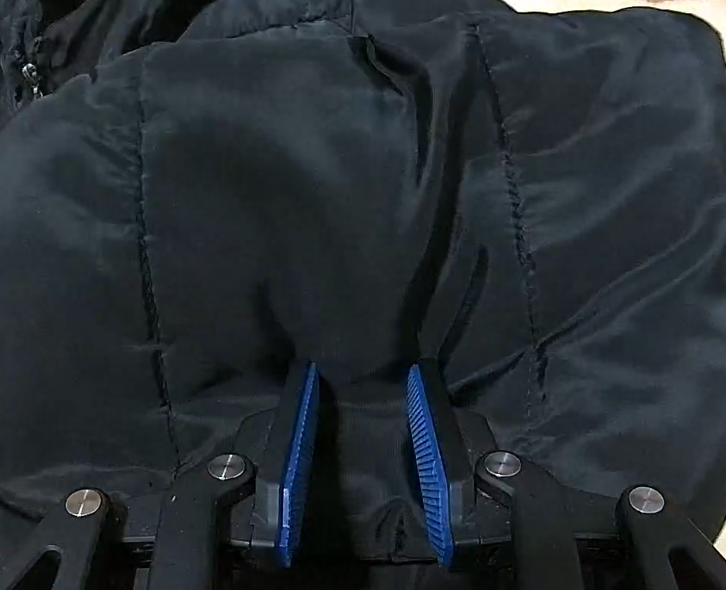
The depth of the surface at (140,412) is 4 inches.
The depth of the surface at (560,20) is 5 inches.
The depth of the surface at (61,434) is 4 inches.
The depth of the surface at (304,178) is 4 inches.
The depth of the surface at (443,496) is 3 inches.
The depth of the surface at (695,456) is 3 inches.
